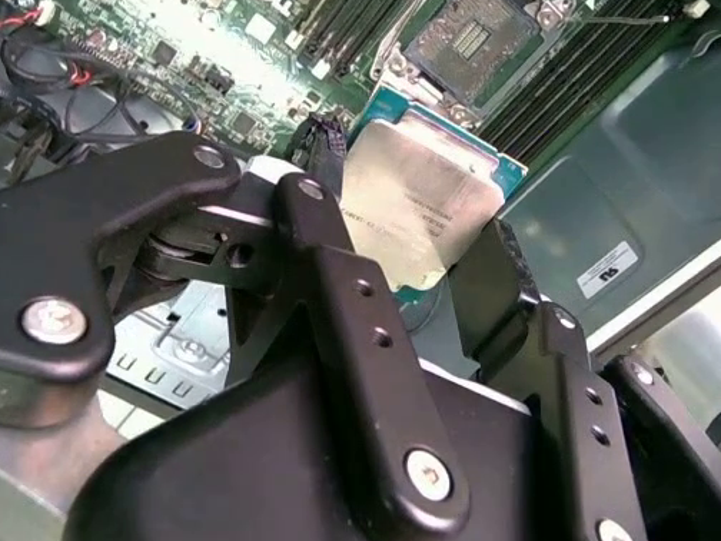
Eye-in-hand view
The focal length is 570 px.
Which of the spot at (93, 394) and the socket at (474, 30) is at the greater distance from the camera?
the socket at (474, 30)
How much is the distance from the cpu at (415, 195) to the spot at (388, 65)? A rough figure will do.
roughly 19 cm
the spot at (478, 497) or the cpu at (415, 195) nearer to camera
the spot at (478, 497)
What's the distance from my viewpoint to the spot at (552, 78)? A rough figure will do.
roughly 32 cm
